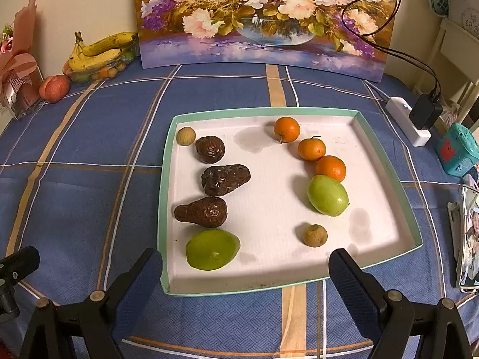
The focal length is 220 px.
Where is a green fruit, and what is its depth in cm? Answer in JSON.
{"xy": [212, 249], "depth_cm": 18.9}
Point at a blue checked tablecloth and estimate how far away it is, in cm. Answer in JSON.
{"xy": [231, 322], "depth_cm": 18.0}
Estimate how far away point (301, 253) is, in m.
0.22
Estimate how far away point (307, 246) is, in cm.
22.1
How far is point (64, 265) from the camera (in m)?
0.19
